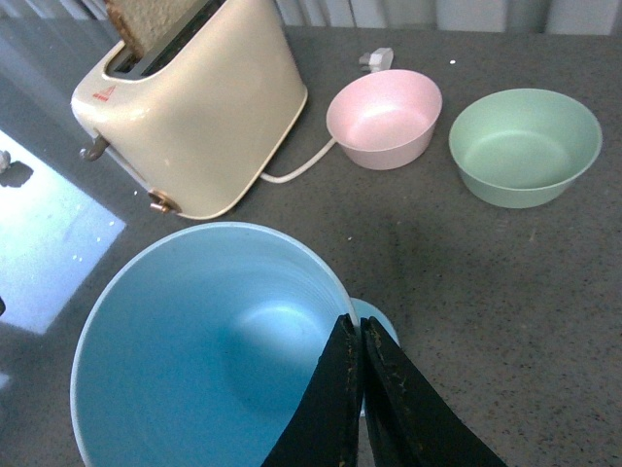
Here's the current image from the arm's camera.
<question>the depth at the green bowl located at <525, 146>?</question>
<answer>The depth is 0.371 metres.</answer>
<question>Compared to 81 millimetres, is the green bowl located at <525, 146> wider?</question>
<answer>yes</answer>
